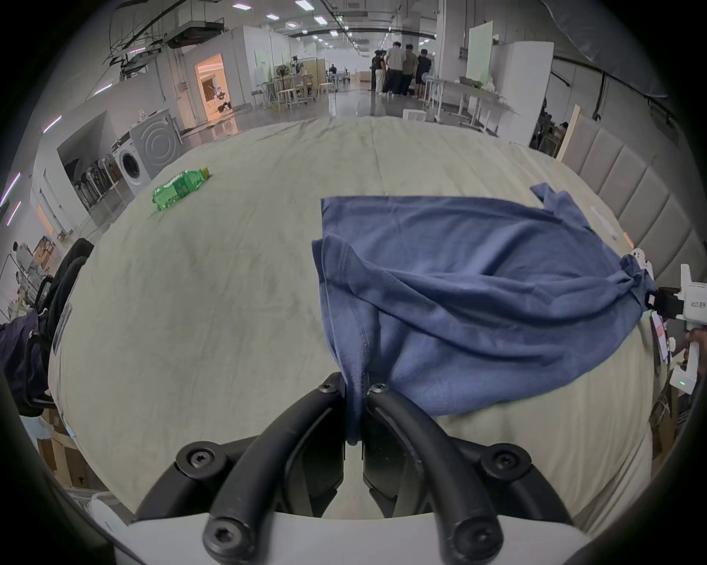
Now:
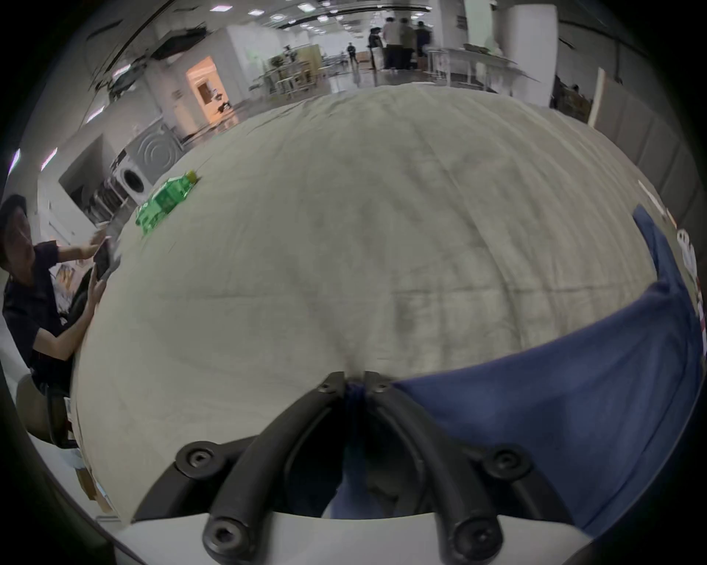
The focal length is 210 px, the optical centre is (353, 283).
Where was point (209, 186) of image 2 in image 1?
[218, 182]
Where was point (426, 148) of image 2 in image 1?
[380, 175]
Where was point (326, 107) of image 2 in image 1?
[317, 132]
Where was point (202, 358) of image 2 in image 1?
[214, 285]
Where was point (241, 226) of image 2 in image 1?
[248, 212]
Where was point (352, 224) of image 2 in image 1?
[320, 217]
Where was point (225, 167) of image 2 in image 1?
[232, 170]
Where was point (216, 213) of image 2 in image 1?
[228, 203]
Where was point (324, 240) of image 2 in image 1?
[302, 224]
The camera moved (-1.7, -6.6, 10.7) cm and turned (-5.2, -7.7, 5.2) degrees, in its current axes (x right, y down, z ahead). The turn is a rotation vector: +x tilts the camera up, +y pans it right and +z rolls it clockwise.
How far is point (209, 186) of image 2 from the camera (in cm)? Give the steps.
In image 1: (218, 182)
Lens distortion: too large to triangulate
Depth ≈ 29.7 cm
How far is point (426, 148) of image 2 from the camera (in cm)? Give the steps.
In image 1: (380, 175)
Lens distortion: too large to triangulate
Depth ≈ 22.3 cm
